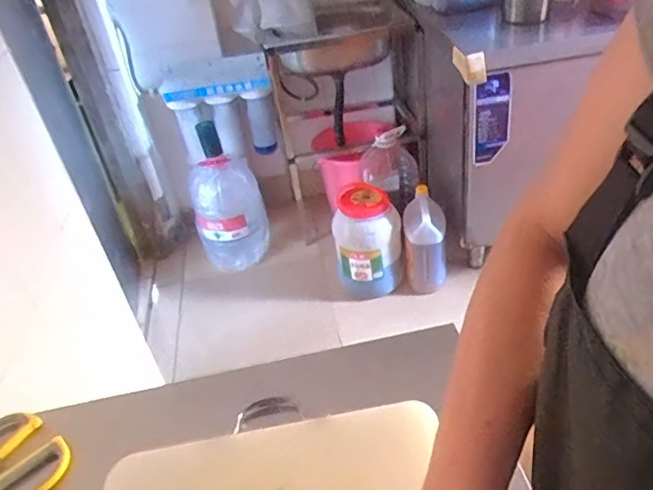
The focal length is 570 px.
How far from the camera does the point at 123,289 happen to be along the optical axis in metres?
2.013

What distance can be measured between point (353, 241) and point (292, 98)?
1.860 feet

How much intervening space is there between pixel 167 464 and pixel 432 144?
1.643 m

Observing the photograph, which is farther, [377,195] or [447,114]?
[447,114]

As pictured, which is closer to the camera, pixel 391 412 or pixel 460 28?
pixel 391 412

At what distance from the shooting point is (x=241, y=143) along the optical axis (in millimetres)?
1961

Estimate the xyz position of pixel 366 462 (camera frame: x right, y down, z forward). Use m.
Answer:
(0.037, 0.198, 0.524)

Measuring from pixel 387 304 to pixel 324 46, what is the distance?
2.733 feet

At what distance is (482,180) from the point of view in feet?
5.496

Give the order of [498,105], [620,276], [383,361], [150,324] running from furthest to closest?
[150,324] → [498,105] → [383,361] → [620,276]

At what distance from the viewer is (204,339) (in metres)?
1.746

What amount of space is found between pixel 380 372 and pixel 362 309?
1186 mm

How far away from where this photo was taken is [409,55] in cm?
192.1

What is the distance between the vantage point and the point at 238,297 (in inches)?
77.03

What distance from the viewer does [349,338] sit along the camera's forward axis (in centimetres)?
177.9

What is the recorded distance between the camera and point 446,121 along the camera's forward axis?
2001 mm

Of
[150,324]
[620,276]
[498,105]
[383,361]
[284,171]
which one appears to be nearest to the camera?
[620,276]

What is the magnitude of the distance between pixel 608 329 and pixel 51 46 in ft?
6.455

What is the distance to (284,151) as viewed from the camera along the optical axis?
210.1cm

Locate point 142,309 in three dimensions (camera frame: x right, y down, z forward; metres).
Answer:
(-0.611, 0.216, 1.969)

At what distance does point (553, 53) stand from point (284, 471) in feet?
4.552

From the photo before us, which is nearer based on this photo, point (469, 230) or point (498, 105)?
point (498, 105)

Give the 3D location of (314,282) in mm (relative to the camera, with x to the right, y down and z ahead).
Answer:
(-42, 139, 2141)
